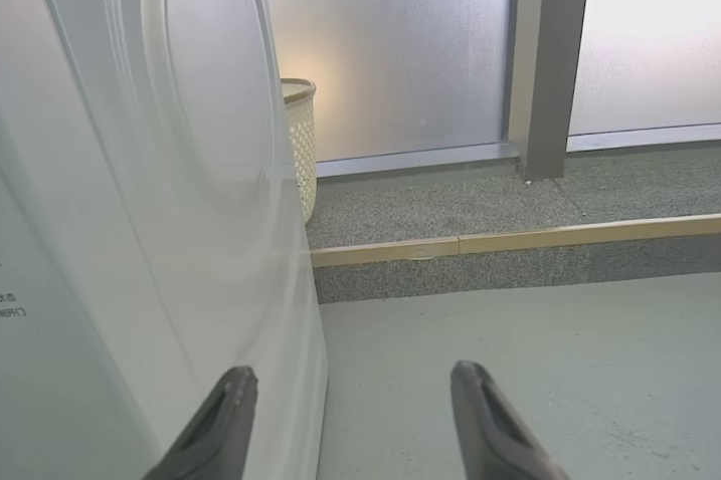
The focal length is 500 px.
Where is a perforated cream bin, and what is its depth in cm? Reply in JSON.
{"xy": [300, 88], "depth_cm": 86.3}
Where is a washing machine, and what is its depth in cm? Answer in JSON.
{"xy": [9, 214], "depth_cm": 16.1}
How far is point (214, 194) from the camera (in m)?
0.32
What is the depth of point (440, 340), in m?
0.85
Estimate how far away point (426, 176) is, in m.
1.10
